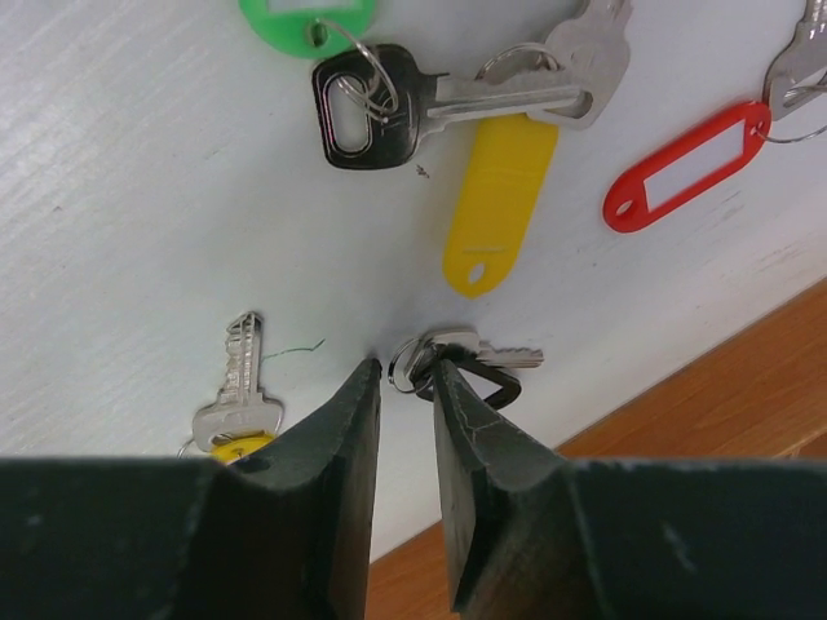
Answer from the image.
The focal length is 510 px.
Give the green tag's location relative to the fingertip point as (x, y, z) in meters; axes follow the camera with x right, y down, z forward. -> -0.019, -0.063, -0.069
